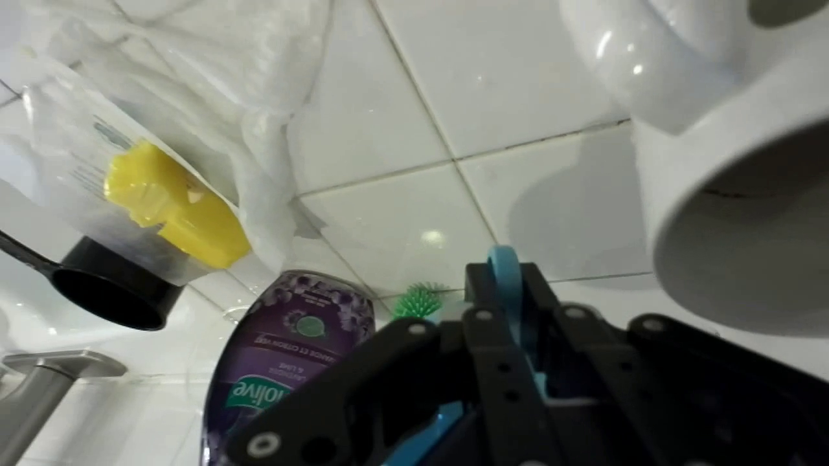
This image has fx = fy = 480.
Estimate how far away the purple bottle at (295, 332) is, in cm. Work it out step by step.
Real span ≈ 12.3 cm
Endpoints: (204, 416), (348, 285)
Span in the image = sqrt((348 - 204)^2 + (416 - 285)^2) = 195 px
Depth = focal length * real span / span in the image = 480 * 12.3 / 195 = 30.3 cm
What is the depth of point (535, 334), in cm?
14.1
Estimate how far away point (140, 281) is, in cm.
30.2
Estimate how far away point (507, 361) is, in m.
0.10
